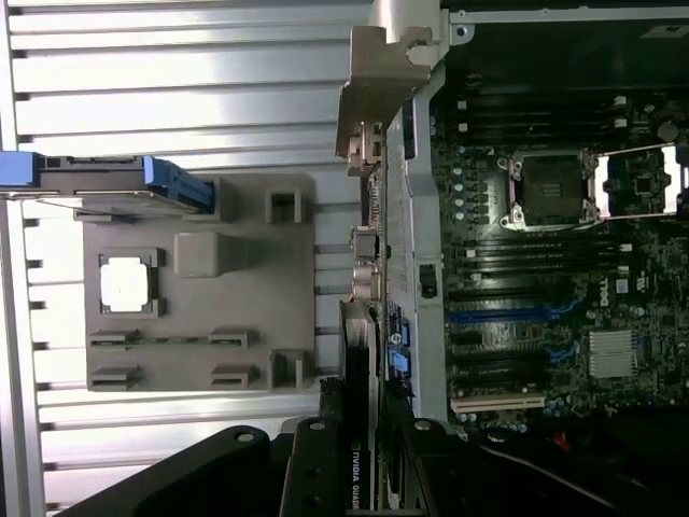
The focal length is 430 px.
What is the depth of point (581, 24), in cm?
25.3
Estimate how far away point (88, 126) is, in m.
0.41
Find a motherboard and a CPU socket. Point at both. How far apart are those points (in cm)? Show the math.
Motherboard: at (565, 237), depth ≈ 40.1 cm
CPU socket: at (553, 180), depth ≈ 39.9 cm
Offset in the image plane ≈ 5.5 cm
Depth offset = 40.1 − 39.9 = 0.2 cm
Distance = √(offset in the image plane² + depth offset²) = √(5.5² + 0.2²) = 5.5 cm
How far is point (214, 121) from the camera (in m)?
0.41
